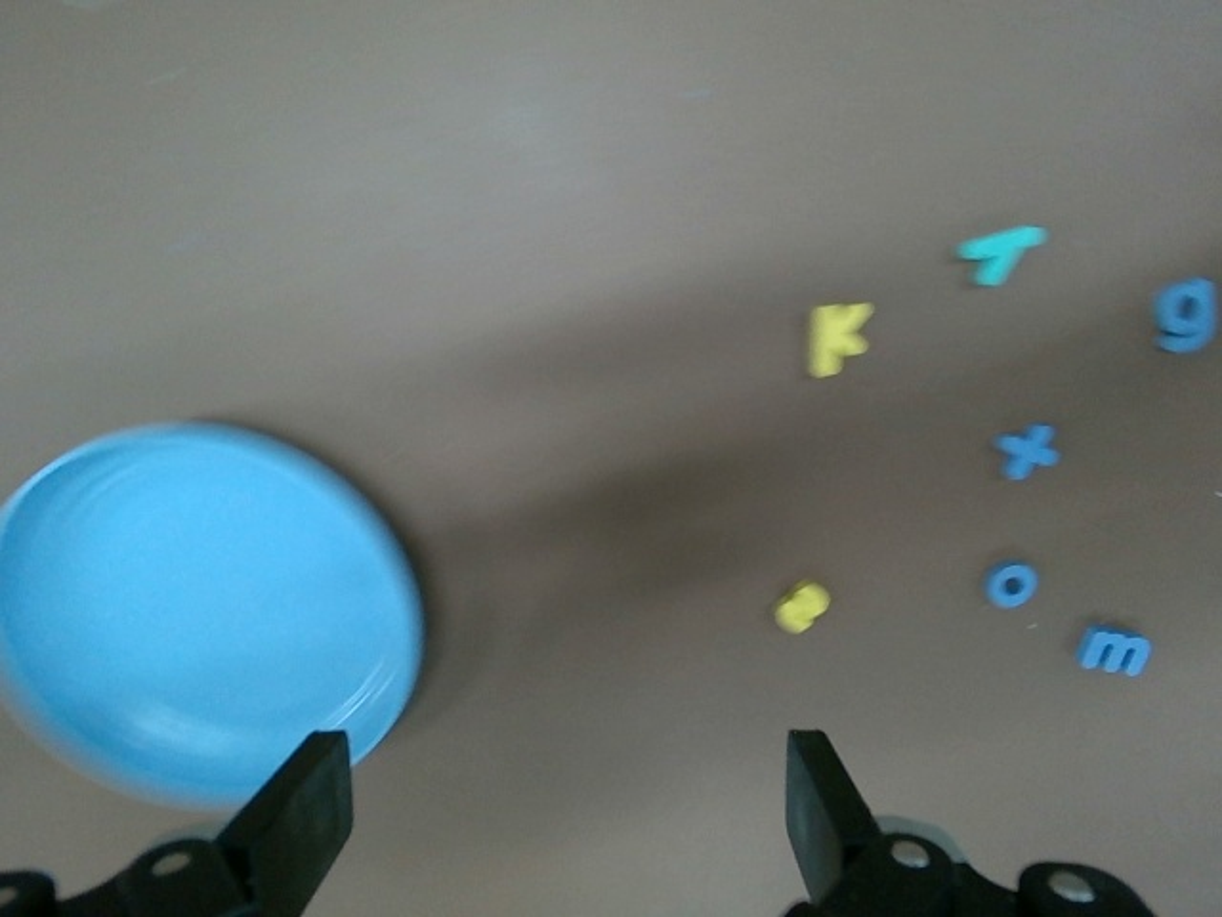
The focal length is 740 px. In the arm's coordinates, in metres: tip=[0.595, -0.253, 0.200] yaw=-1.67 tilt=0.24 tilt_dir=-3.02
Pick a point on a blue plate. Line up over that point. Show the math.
Blue plate: pixel (210, 602)
Where the gripper would land: (571, 460)
Gap right in the image ~ -0.181 m
Gap up in the image ~ -0.064 m
Image right, in the arm's axes = (cos(yaw), sin(yaw)) = (cos(-1.67), sin(-1.67)) = (-0.099, -0.995)
Image up, in the arm's axes = (-sin(yaw), cos(yaw)) = (0.995, -0.099)
Move = gap right * image right + gap up * image up = -0.181 * (-0.099, -0.995) + (-0.064) * (0.995, -0.099) = (-0.046, 0.186) m
Goal = tip + move = (0.595, -0.253) + (-0.046, 0.186) = (0.549, -0.067) m
Distance to move = sqrt((-0.046)**2 + 0.186**2) = 0.192 m
Lined up to begin with (within 0.02 m)? 0.192 >= 0.02, so no
